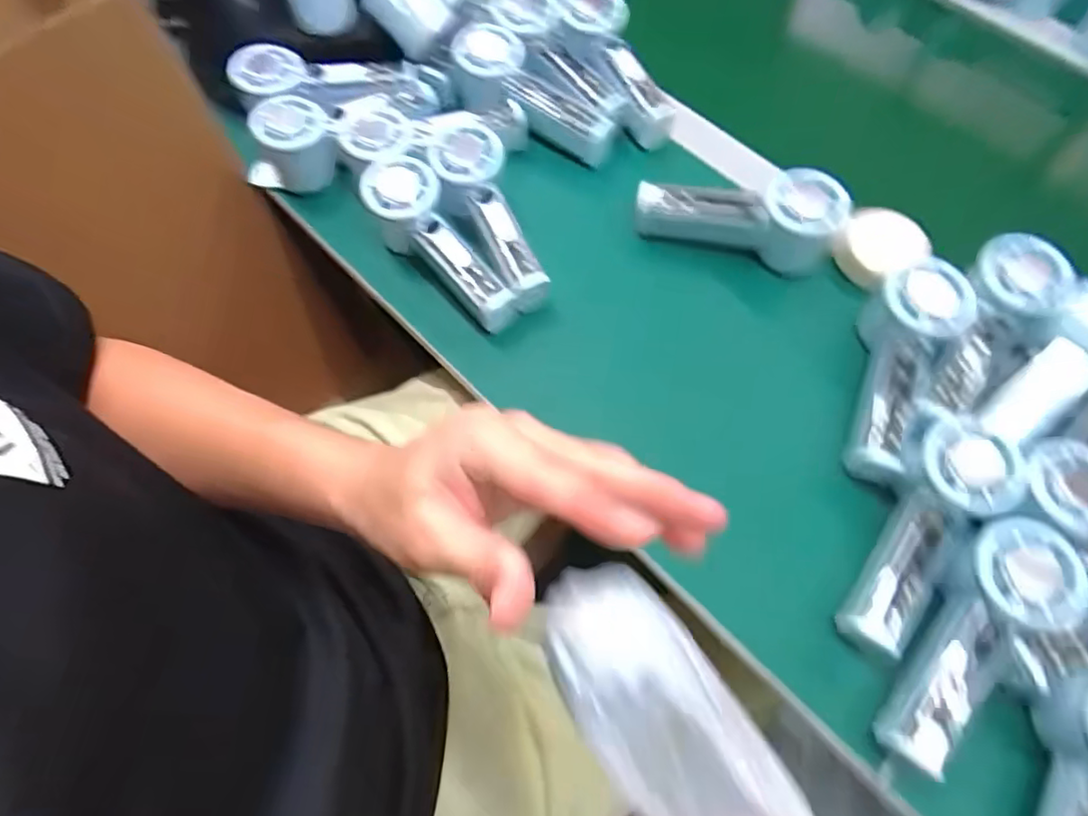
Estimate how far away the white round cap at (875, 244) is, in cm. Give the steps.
Edges: (838, 267), (914, 221)
Physical size: about 7.3 cm
Size in the image = sqrt((914 - 838)^2 + (267 - 221)^2) = 89 px
Focal length: about 610 px
Distance = focal length * physical size / size in the image = 610 * 7.3 / 89 = 50.0 cm
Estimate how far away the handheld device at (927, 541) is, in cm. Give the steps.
Edges: (977, 419), (883, 658)
Physical size: about 16.3 cm
Size in the image = sqrt((977 - 883)^2 + (658 - 419)^2) = 257 px
Distance = focal length * physical size / size in the image = 610 * 16.3 / 257 = 38.7 cm
